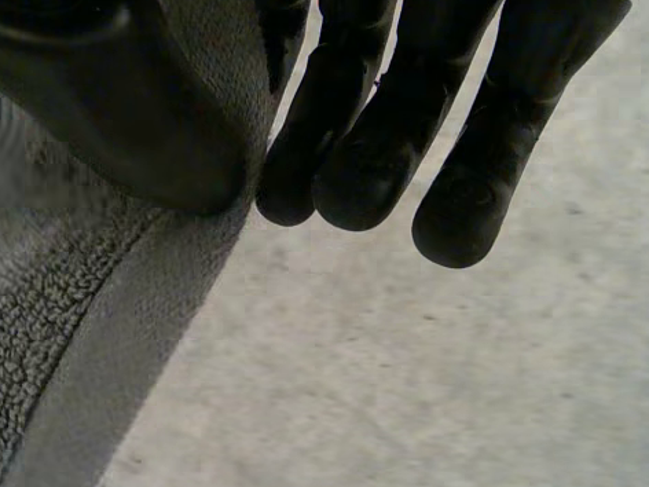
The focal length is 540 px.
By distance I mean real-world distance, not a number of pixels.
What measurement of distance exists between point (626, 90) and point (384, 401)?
0.482 metres

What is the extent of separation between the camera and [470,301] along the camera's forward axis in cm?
66.9

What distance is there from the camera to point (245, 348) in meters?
0.676

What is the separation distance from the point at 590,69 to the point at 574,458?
471mm

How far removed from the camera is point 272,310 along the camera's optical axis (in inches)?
26.82

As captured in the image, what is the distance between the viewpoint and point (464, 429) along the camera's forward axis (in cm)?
64.6

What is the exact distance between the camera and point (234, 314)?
2.243ft

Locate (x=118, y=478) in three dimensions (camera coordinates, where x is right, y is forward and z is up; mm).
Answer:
(-264, 663, -302)

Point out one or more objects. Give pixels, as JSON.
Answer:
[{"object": "flat hem", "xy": [112, 358]}]

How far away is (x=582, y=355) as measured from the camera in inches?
25.65

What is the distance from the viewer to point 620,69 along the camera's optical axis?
0.700m

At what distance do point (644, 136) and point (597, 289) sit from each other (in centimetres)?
19.5

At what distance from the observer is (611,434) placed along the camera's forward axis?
25.02 inches

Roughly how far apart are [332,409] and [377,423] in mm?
57

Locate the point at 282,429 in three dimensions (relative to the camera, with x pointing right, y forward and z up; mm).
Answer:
(-52, 659, -231)
